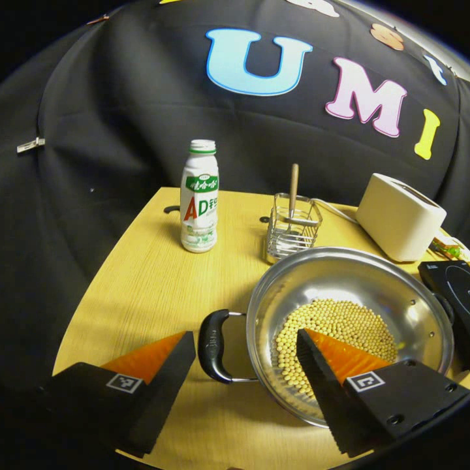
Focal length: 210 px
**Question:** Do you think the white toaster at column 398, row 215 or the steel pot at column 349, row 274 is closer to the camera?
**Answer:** steel pot

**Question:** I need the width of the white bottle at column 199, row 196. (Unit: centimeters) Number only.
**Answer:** 5.4

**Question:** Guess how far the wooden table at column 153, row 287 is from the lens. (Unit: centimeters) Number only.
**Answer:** 26.0

